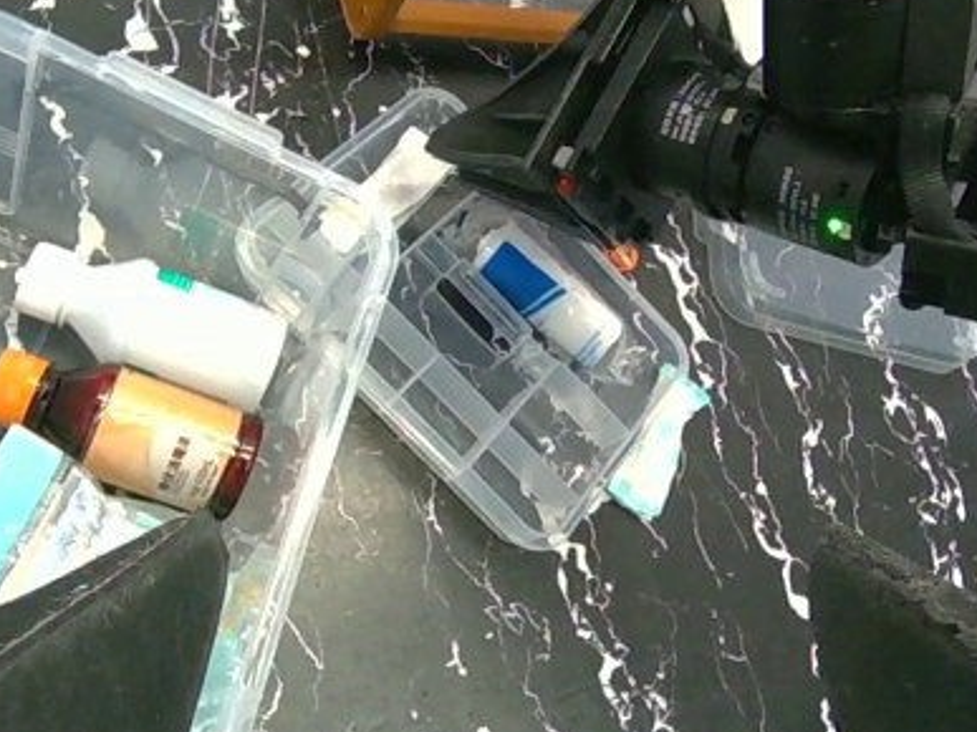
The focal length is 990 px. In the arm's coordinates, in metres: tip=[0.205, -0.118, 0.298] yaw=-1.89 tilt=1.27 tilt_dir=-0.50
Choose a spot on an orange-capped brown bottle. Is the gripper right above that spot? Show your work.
Orange-capped brown bottle: pixel (150, 437)
Going straight down, the gripper lands at: (152, 678)
Error right in the picture ≈ -0.019 m
Error up in the picture ≈ 0.083 m
Picture right, in the arm's axes = (cos(yaw), sin(yaw)) = (cos(-1.89), sin(-1.89)) = (-0.314, -0.949)
Picture up, in the arm's axes = (-sin(yaw), cos(yaw)) = (0.949, -0.314)
Move = error right × picture right + error up × picture up = -0.019 × (-0.314, -0.949) + 0.083 × (0.949, -0.314) = (0.085, -0.008) m
Target = tip + move = (0.205, -0.118) + (0.085, -0.008) = (0.290, -0.126) m
Length of the move = √(0.085² + (-0.008)²) = 0.085 m
Lined up (within 0.02 m)? 0.085 ≥ 0.02, so no
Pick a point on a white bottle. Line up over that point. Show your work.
White bottle: pixel (145, 316)
Going straight down, the gripper lands at: (152, 678)
Error right in the picture ≈ -0.027 m
Error up in the picture ≈ 0.132 m
Picture right, in the arm's axes = (cos(yaw), sin(yaw)) = (cos(-1.89), sin(-1.89)) = (-0.314, -0.949)
Picture up, in the arm's axes = (-sin(yaw), cos(yaw)) = (0.949, -0.314)
Move = error right × picture right + error up × picture up = -0.027 × (-0.314, -0.949) + 0.132 × (0.949, -0.314) = (0.134, -0.016) m
Target = tip + move = (0.205, -0.118) + (0.134, -0.016) = (0.339, -0.134) m
Length of the move = √(0.134² + (-0.016)²) = 0.135 m
Lined up to begin with (within 0.02 m)? 0.135 ≥ 0.02, so no
